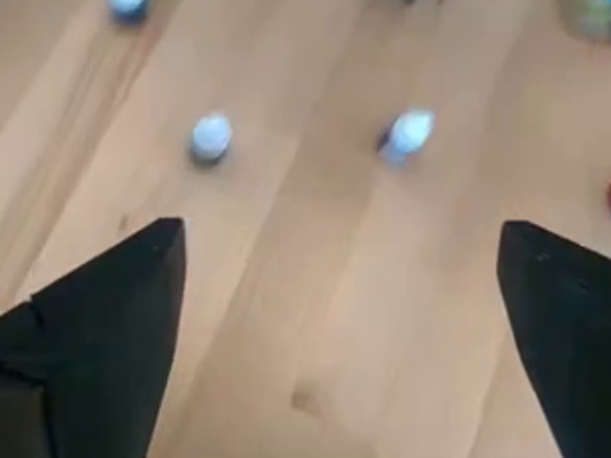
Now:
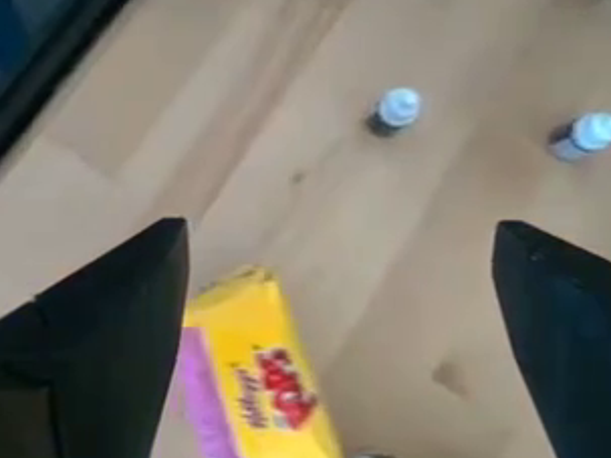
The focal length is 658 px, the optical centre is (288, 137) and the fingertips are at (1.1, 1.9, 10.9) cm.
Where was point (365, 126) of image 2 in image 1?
[187, 160]
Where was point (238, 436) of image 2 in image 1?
out of view
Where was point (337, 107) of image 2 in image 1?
[157, 145]
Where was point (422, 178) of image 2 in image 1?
[253, 204]
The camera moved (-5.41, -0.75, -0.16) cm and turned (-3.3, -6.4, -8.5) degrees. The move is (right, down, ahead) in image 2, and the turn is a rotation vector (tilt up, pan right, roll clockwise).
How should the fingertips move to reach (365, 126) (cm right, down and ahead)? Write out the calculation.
In image 1: (187, 160)
Lens distortion: small
With the camera's turn undone = (187, 160) rotated by (3.3, 6.4, 8.5) degrees = (262, 113)
Parallax in x = 262 − 365 = -103 px
Pixels from centre = 262 − 288 = -26 px
Depth = (focal length × move right − pixels from centre × move ahead) ÷ parallax = (658 × (-5.41) − (-26) × (-0.16)) ÷ (-103) = (-3559.78 − 4.16) ÷ (-103) = -3563.94 ÷ (-103) = 34.6 cm
Right of the camera = (x − centre x) × depth ÷ focal length = (365 − 288) × 34.6 ÷ 658 = 4.0 cm
Down from the camera = (y − centre y) × depth ÷ focal length = (126 − 137) × 34.6 ÷ 658 = -0.6 cm
From the fingertips = (right, down, depth) − fingertips = (4.0, -0.6, 34.6) − (1.1, 1.9, 10.9) = (2.9, -2.5, 23.7) cm
Between the fingers? no
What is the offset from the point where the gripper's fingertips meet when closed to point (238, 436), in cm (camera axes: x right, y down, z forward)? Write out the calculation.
In image 1: out of view, so can't triangulate
Depth by eye ≈ 19.4 cm
Right of the camera = (x − centre x) × depth ÷ focal length = (238 − 288) × 19.4 ÷ 658 = -1.5 cm
Down from the camera = (y − centre y) × depth ÷ focal length = (436 − 137) × 19.4 ÷ 658 = 8.8 cm
From the fingertips = (right, down, depth) − fingertips = (-1.5, 8.8, 19.4) − (1.1, 1.9, 10.9) = (-2.6, 6.9, 8.5) cm
Between the fingers? no
